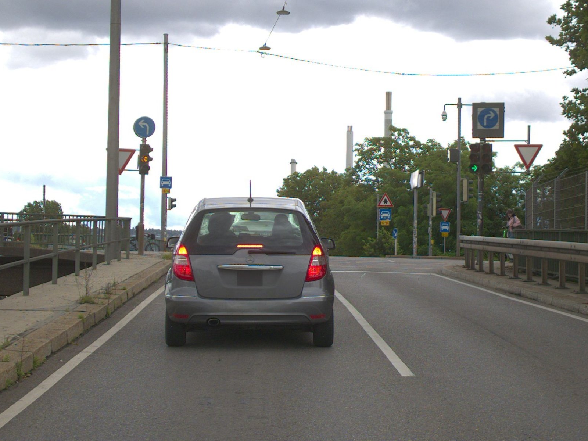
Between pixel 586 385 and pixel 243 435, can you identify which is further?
pixel 586 385

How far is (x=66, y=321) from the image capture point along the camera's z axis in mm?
13783

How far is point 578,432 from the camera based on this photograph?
838cm

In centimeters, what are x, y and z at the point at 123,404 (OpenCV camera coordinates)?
(-126, 136, 934)

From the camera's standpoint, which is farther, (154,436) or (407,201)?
(407,201)

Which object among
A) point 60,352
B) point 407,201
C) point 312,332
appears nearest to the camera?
point 60,352

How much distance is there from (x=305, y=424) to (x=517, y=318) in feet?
29.3

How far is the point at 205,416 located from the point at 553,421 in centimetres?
247

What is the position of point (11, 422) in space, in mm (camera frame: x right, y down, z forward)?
(-1911, 1356, 8526)

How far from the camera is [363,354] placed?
1268 centimetres

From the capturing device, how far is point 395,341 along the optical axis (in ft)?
45.2

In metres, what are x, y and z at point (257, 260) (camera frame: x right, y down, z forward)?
(-0.36, 0.39, 12.37)

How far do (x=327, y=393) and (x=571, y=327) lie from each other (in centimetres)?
660

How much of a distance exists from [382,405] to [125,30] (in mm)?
23759

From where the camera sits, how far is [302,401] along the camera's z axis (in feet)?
31.1

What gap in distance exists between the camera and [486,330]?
596 inches

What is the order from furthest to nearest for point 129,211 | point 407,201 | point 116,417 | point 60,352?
point 407,201
point 129,211
point 60,352
point 116,417

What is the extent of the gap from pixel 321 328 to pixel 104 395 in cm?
337

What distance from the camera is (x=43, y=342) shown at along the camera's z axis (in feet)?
38.5

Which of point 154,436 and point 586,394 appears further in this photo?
point 586,394

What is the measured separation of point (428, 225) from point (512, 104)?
29.3 meters

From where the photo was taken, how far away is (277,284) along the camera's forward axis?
1237cm

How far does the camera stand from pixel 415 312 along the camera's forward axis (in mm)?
17742
